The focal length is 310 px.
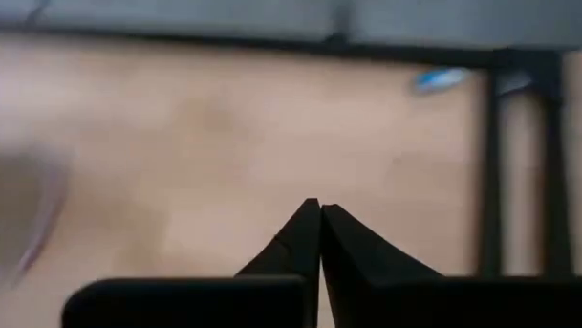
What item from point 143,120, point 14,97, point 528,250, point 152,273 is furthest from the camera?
point 14,97

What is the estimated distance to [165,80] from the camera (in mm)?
386

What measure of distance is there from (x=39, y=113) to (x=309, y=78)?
1.163 ft

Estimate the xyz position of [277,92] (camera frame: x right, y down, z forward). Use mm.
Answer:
(-16, -83, 360)

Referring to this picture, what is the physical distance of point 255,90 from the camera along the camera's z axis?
1.196ft

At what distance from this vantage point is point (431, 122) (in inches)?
12.83

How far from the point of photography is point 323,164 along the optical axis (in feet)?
1.091

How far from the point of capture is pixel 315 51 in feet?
1.186

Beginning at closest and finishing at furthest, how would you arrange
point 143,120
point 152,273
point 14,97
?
point 152,273 → point 143,120 → point 14,97

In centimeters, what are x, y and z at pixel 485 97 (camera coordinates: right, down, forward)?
(20.5, -7.1, 32.4)

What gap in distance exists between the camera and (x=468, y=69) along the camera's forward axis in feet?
1.087

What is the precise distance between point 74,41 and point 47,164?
176 millimetres

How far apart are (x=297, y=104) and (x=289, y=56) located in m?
0.063

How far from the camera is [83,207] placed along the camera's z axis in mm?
362

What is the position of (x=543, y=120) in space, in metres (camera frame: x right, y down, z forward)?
(0.245, -0.043, 0.296)

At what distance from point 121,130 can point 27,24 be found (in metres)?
0.243

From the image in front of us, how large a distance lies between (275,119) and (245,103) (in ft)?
0.139

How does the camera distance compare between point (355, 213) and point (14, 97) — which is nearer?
point (355, 213)

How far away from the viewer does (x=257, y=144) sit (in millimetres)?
348

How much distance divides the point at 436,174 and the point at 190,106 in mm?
286

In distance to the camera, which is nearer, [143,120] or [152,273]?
[152,273]

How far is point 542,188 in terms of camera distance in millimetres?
284

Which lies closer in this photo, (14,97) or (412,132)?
(412,132)
